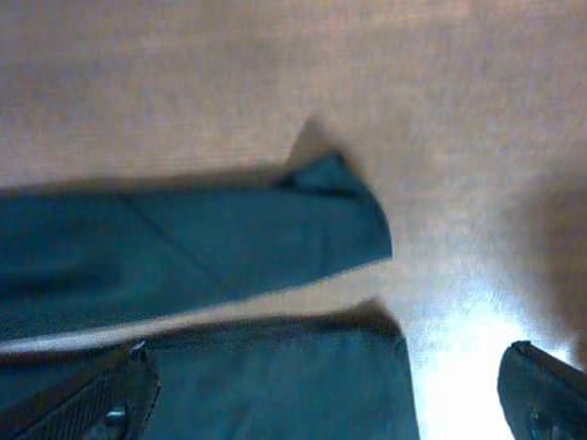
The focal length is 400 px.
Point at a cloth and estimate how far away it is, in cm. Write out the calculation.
Pixel: (62, 262)
Edges: (145, 192), (167, 313)
Size in pixels = √((167 − 145)² + (313 − 192)²) = 123 px
True size ≈ 7.6 cm
Depth = focal length × true size / size in pixels = 400 × 7.6 / 123 = 24.7 cm
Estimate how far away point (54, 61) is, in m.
0.234
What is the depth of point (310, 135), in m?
0.226
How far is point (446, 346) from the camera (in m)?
0.235
